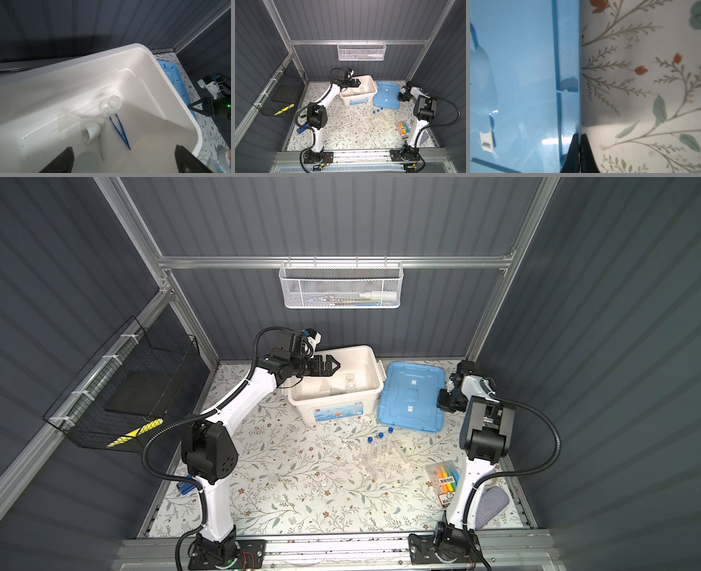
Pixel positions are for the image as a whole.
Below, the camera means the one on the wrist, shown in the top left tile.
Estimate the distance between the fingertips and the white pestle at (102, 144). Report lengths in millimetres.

215

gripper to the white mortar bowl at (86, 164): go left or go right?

left

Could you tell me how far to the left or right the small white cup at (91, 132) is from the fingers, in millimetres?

left 78

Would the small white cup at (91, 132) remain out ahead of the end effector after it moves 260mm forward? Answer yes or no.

no

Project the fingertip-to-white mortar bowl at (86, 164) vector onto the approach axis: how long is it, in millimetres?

95

